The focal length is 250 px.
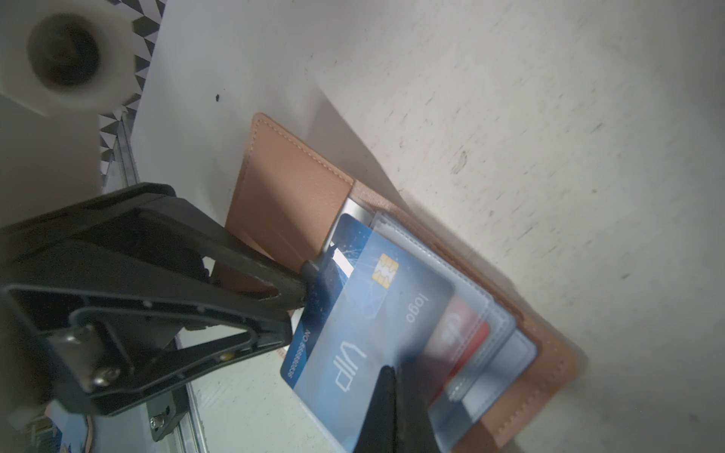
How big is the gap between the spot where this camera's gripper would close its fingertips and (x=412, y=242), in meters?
0.049

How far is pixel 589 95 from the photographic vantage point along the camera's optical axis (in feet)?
0.254

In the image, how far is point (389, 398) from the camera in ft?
0.249

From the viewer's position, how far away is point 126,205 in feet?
0.360

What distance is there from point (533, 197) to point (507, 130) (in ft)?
0.078

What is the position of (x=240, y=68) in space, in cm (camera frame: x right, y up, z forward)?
(-9.8, 11.4, 18.8)

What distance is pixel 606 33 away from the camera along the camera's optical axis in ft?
0.250

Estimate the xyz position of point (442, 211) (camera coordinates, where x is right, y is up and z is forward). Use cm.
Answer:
(2.8, 0.8, 10.0)

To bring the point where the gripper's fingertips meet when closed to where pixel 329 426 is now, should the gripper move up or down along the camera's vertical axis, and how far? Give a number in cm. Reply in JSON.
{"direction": "down", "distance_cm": 3.0}

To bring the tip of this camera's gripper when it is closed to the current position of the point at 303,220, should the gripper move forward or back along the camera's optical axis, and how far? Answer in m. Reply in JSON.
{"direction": "forward", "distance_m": 0.030}

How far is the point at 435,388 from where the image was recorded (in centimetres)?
9.2

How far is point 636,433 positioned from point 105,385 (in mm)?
177

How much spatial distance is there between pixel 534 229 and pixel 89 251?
15.0cm

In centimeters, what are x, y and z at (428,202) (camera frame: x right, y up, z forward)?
(2.3, 1.2, 10.3)

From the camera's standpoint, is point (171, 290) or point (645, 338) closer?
point (645, 338)

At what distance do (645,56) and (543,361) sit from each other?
0.289 ft

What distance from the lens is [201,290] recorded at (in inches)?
3.84

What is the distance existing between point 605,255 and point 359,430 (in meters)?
0.107

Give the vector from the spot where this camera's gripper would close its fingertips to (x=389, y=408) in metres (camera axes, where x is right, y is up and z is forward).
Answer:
(0.004, 0.004, -0.023)

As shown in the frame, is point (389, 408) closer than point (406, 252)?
Yes

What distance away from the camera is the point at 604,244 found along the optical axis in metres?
0.074

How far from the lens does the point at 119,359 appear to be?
0.101 metres

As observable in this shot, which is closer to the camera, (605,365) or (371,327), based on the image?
(605,365)

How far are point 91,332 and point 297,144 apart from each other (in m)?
0.104

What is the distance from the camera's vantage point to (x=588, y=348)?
75 millimetres
